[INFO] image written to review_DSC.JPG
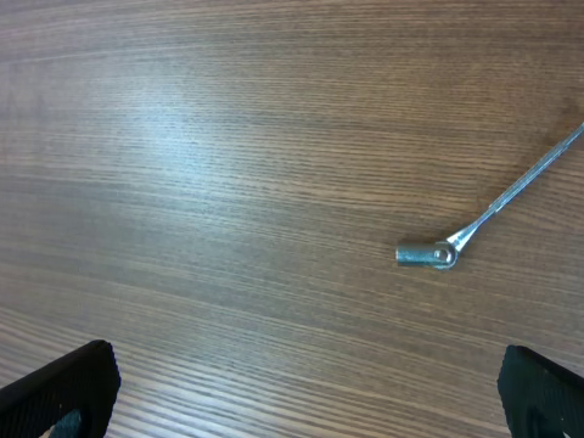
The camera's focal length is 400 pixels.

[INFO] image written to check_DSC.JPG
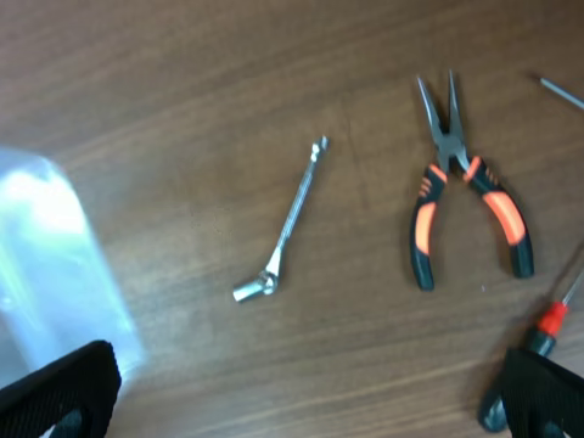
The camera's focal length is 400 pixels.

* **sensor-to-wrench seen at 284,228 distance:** 31.4 cm.
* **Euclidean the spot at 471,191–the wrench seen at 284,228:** 14.5 cm.
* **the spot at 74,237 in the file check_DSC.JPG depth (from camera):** 36.1 cm.
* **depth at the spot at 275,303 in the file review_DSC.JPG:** 27.4 cm.
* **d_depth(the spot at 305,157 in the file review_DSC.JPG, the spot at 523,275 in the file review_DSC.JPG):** 4.5 cm.
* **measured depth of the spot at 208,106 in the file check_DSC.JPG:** 34.7 cm.
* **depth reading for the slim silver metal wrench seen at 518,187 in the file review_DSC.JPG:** 22.0 cm.
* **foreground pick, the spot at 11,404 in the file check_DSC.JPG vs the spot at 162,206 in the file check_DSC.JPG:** The spot at 11,404 in the file check_DSC.JPG.
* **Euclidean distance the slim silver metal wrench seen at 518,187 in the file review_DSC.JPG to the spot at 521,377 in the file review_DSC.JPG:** 16.6 cm.
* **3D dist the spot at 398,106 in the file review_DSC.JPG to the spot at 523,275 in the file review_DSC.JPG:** 12.8 cm.
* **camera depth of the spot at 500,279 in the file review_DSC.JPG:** 22.8 cm.
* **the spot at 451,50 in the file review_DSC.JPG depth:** 24.0 cm.
